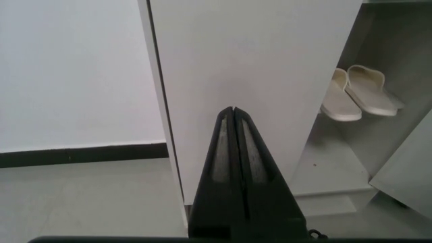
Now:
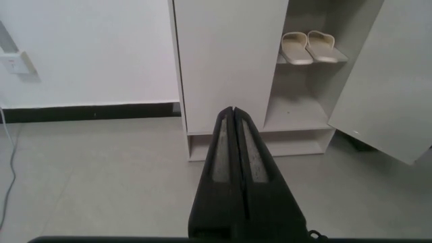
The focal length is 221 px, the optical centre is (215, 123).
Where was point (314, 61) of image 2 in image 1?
[362, 113]
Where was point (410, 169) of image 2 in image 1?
out of view
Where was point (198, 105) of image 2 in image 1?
[195, 178]
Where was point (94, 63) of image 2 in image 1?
[61, 100]
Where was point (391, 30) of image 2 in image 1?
out of view
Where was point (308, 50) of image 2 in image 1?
[349, 93]
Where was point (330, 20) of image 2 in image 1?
[374, 46]
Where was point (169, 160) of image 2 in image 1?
[160, 225]
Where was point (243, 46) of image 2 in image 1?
[264, 106]
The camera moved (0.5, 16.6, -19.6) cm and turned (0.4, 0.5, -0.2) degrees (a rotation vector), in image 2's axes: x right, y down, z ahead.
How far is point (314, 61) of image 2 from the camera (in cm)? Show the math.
In image 1: (362, 113)
Lens distortion: small
Without the rotation = (362, 113) rotated by (-0.4, -0.5, 0.2) degrees = (359, 115)
Disparity in y = 115 - 61 = 54 px
Pixels from centre = 115 - 123 = -8 px
Depth = (focal length × move down - pixels from centre × move ahead) / disparity = (221 × 16.6 - (-8) × (-19.6)) / 54 = (3668.6 - 156.8) / 54 = 3511.8 / 54 = 65.0 cm
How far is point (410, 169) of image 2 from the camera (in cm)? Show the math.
In image 1: out of view, so can't triangulate
Depth ≈ 82.7 cm
